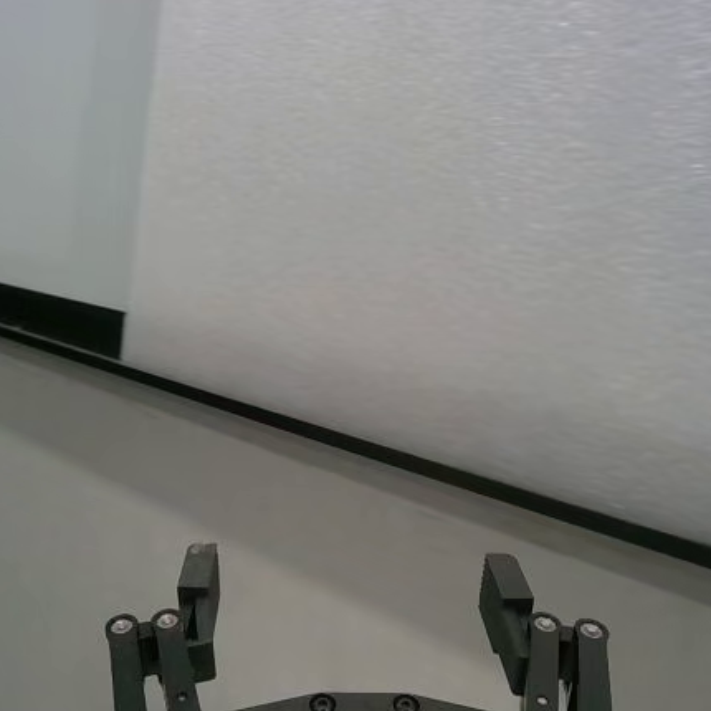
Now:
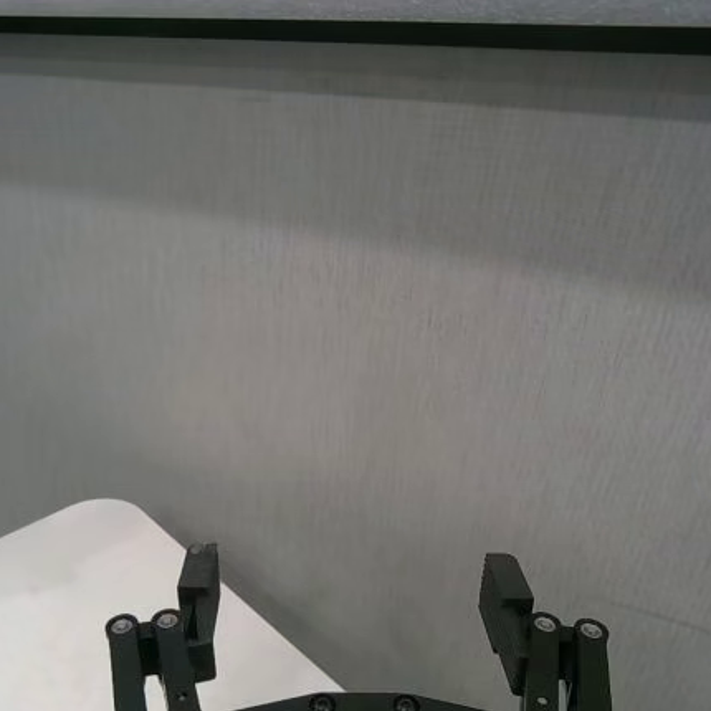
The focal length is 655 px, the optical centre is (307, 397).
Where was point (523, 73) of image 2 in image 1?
[419, 479]
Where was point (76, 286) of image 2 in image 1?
[22, 557]
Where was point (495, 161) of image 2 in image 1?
[396, 539]
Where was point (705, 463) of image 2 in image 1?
out of view
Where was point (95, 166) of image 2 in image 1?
[61, 460]
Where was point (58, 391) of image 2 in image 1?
out of view
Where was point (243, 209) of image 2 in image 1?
[186, 527]
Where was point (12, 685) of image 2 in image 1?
out of view
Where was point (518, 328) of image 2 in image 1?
[411, 681]
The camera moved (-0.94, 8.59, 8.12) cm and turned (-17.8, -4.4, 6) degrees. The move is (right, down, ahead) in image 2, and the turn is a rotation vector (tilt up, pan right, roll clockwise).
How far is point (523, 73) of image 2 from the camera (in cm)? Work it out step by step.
Same point in image 1: (419, 479)
Lens distortion: small
With the camera's turn undone = (419, 479) rotated by (17.8, 4.4, -6) degrees = (471, 258)
Shift in y = 258 − 73 = 185 px
Pixels from centre = 258 − 397 = -139 px
Depth = (focal length × move down − pixels from centre × move ahead) ÷ shift = (655 × 8.59 − (-139) × 8.12) ÷ 185 = (5626.45 − (-1128.68)) ÷ 185 = 6755.13 ÷ 185 = 36.5 cm
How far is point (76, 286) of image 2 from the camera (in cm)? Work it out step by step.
Same point in image 1: (22, 557)
Lens distortion: small
With the camera's turn undone = (22, 557) rotated by (17.8, 4.4, -6) degrees = (95, 374)
Shift in y = 374 − 286 = 88 px
Pixels from centre = 374 − 397 = -23 px
Depth = (focal length × move down − pixels from centre × move ahead) ÷ shift = (655 × 8.59 − (-23) × 8.12) ÷ 88 = (5626.45 − (-186.76)) ÷ 88 = 5813.21 ÷ 88 = 66.1 cm
